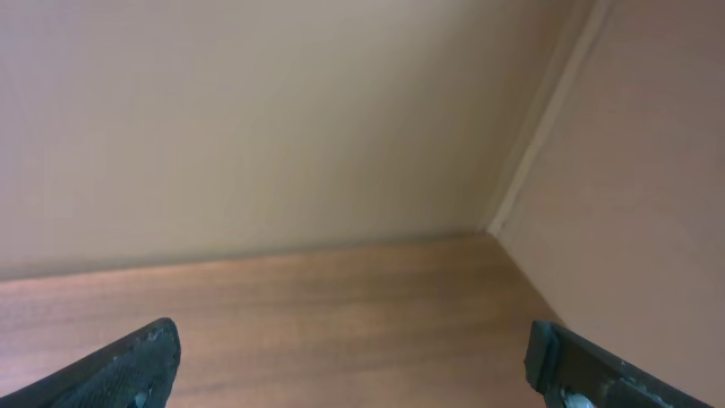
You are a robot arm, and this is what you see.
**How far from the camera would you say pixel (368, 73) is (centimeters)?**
53.4 cm

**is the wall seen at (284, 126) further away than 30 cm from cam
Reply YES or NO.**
YES

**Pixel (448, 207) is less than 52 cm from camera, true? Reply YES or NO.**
NO

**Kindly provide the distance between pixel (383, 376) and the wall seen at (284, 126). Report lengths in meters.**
0.388 m

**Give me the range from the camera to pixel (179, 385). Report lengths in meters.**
0.469 m

